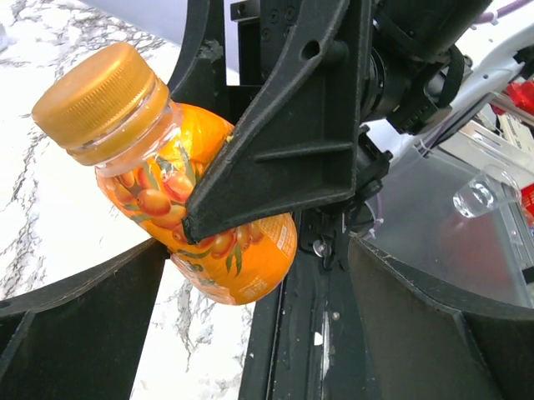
Express the bottle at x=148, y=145's location in a fingertip-centered frame whose axes match the camera (x right, y down, z forward). Units: centimetres.
(-3.3, -3.8, -4.4)
